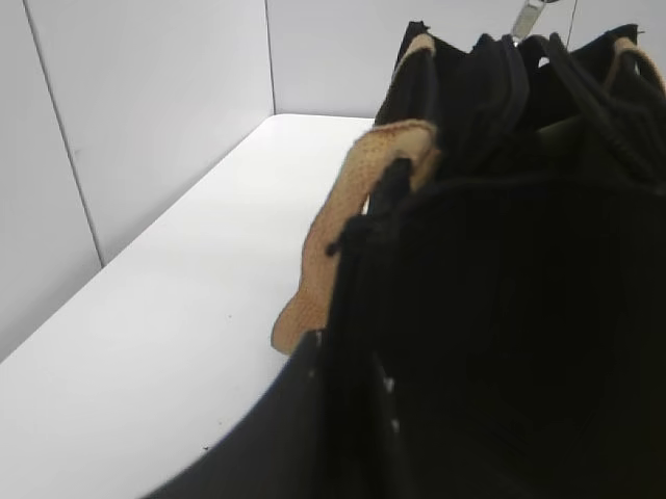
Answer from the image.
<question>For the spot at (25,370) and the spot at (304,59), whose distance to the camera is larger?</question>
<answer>the spot at (304,59)</answer>
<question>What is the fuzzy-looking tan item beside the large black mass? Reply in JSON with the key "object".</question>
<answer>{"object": "piece of fabric"}</answer>
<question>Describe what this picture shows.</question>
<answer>A blurry black mass fills the right side, with dark folds and a piece of tan fabric beside it, above a plain white surface with white walls behind.</answer>
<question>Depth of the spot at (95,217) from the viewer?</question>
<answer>39.7 cm</answer>
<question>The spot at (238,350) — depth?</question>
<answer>31.6 cm</answer>
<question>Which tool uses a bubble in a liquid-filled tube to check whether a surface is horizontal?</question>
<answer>A spirit level</answer>
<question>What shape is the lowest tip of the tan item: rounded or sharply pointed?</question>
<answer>Rounded</answer>
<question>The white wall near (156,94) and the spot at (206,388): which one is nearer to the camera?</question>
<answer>the spot at (206,388)</answer>
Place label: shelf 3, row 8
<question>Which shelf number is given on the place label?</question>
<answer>The label gives shelf 3.</answer>
